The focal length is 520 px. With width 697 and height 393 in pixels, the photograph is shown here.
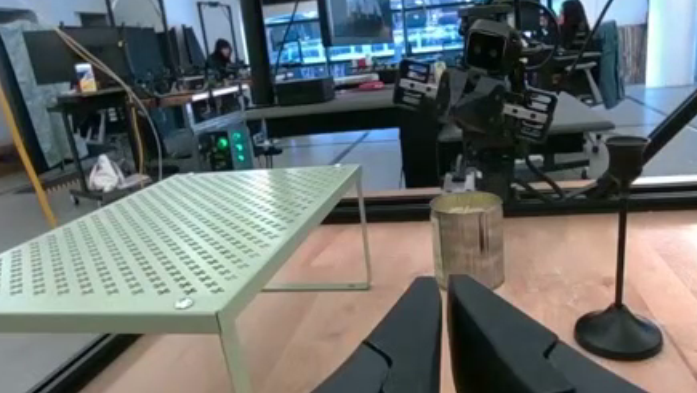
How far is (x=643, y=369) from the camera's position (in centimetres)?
37.6

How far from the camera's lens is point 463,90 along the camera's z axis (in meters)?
0.55

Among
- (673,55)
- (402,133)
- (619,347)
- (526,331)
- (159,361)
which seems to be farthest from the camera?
(673,55)

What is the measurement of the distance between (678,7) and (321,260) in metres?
3.96

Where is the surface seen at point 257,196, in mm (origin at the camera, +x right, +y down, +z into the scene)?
(-79, 0, 465)

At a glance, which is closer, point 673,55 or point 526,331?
point 526,331

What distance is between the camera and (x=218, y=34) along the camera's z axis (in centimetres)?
458.2

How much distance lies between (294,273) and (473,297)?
0.56m

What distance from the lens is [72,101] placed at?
12.859 feet

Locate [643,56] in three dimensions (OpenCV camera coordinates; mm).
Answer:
(2173, -1029, 3658)

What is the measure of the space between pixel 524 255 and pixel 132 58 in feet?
13.36

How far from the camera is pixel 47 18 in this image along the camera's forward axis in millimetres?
4674

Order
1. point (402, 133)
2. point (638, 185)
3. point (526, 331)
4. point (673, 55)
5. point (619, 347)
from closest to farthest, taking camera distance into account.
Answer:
point (526, 331), point (619, 347), point (638, 185), point (402, 133), point (673, 55)

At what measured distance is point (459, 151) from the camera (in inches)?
43.03

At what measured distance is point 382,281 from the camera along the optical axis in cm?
58.5

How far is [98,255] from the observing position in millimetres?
360

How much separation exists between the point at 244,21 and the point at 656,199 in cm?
88.9

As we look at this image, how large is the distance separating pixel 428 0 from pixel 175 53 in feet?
7.08

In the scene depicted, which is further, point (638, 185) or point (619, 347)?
point (638, 185)

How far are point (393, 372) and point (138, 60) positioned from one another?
4452mm

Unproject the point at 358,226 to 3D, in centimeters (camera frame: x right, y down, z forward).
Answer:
(1.6, 4.5, 77.3)

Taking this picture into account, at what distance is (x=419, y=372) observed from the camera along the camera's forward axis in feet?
0.21

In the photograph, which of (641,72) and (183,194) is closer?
(183,194)
